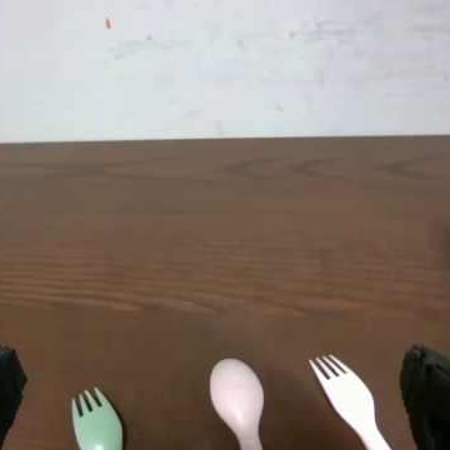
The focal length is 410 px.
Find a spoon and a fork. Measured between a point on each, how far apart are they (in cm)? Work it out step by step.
Spoon: pixel (235, 388), depth ≈ 26.0 cm
Fork: pixel (349, 395), depth ≈ 25.4 cm
Gap across the image ≈ 7.1 cm
Depth gap = 26.0 − 25.4 = 0.6 cm
Total distance = √(gap across the image² + depth gap²) = √(7.1² + 0.6²) = 7.1 cm
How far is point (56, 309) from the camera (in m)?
0.340
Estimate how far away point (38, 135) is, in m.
0.634
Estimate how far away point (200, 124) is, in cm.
59.7
